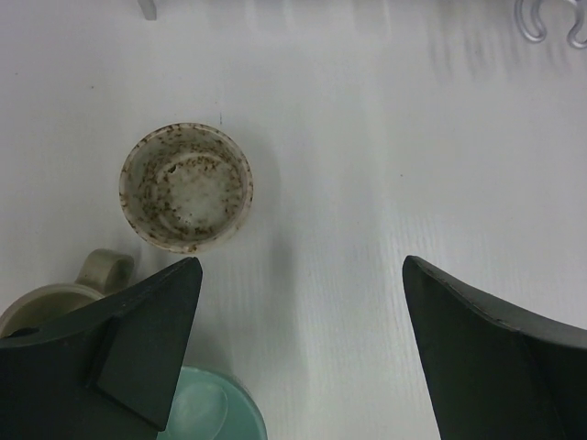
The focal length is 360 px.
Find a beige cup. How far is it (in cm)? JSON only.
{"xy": [186, 188], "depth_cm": 22.7}
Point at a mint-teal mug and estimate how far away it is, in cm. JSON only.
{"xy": [215, 412], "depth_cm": 21.9}
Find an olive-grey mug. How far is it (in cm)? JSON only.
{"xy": [55, 298], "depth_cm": 18.1}
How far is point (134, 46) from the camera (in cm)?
23.6
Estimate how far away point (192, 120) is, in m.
0.237
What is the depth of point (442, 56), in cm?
25.4
